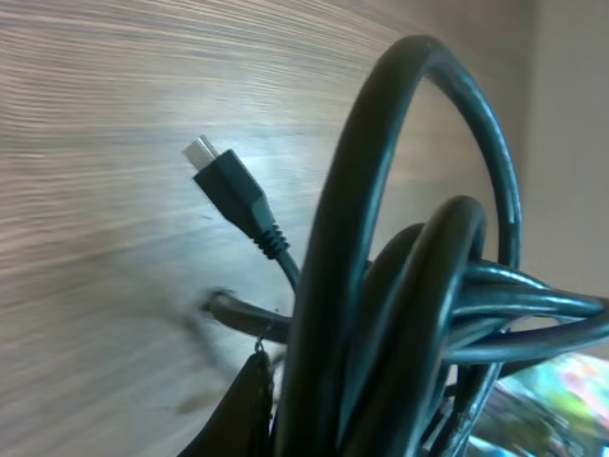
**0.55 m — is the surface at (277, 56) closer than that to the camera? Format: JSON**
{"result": true}

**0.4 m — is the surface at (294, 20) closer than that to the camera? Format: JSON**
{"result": true}

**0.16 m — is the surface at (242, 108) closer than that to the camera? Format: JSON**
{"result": false}

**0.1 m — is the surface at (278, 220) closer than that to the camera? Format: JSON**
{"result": false}

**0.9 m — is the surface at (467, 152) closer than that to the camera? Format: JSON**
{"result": true}

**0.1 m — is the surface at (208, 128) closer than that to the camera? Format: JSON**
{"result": false}

